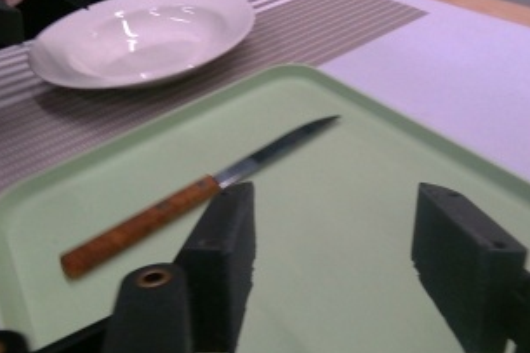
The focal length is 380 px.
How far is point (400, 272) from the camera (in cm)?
19.8
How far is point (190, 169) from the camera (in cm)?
26.6
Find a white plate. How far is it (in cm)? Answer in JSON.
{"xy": [132, 42], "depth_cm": 40.3}
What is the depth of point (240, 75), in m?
0.355
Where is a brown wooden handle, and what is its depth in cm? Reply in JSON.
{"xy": [91, 253], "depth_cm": 20.9}
